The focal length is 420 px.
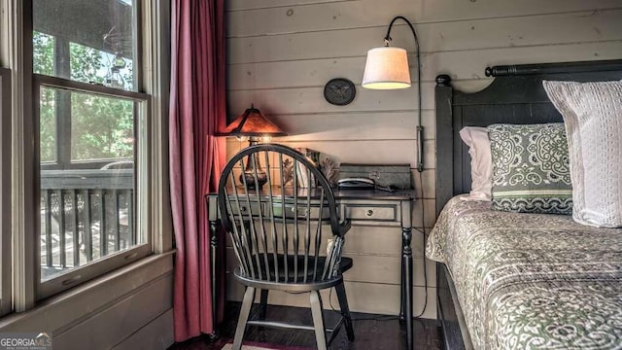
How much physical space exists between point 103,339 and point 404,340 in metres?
1.48

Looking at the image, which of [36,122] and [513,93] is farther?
[513,93]

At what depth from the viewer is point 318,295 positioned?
1741 mm

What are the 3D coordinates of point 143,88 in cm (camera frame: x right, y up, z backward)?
(-84, 43, -208)

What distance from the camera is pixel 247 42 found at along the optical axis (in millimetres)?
2715

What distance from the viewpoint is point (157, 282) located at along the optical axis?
208 centimetres

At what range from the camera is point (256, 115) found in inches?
96.7

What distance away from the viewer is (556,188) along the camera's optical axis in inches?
67.8

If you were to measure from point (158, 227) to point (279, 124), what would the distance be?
99 cm

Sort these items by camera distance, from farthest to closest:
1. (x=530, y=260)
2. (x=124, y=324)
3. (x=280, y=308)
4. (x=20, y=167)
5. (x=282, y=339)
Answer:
(x=280, y=308)
(x=282, y=339)
(x=124, y=324)
(x=20, y=167)
(x=530, y=260)

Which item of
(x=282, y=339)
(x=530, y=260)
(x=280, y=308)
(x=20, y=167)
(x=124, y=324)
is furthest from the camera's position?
(x=280, y=308)

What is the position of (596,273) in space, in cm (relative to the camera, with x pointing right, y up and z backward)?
(60, -21, -87)

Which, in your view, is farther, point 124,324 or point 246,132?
point 246,132

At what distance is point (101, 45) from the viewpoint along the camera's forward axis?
5.97ft

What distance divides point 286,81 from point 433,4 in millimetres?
989

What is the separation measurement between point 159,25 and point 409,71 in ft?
4.59

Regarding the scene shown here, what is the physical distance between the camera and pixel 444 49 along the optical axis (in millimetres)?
2414

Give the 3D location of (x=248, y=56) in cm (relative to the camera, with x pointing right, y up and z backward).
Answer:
(-41, 77, -272)

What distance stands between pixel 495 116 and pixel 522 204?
0.76 meters

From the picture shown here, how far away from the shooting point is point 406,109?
249 centimetres

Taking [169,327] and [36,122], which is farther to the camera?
[169,327]

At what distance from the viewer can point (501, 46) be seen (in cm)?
235

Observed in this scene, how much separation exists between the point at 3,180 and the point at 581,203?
1934 millimetres
